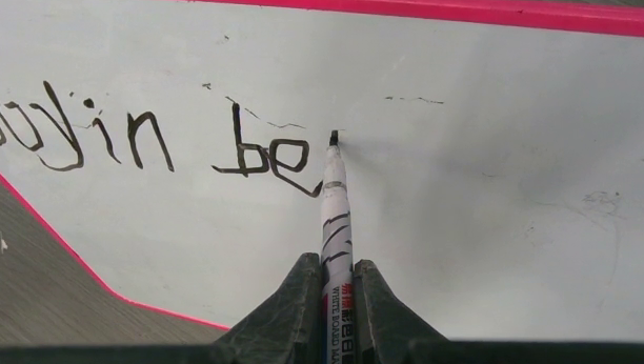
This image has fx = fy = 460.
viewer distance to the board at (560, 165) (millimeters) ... 155
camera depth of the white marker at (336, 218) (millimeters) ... 144
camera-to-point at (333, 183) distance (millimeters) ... 160
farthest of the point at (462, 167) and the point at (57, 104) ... point at (57, 104)
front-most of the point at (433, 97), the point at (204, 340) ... point at (433, 97)
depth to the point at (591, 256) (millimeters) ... 183
